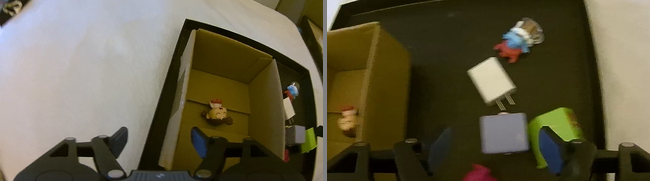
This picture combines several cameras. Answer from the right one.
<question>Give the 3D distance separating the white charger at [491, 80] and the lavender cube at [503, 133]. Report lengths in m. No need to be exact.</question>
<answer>0.07 m</answer>
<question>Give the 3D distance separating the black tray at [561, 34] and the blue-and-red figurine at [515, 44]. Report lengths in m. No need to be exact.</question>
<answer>0.07 m</answer>
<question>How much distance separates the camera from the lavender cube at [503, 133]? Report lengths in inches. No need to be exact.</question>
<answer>9 in</answer>
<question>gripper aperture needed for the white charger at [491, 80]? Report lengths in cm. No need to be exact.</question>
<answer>4 cm</answer>
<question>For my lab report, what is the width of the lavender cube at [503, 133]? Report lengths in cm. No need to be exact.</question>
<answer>5 cm</answer>
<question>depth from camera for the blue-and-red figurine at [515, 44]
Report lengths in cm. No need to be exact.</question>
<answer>29 cm</answer>
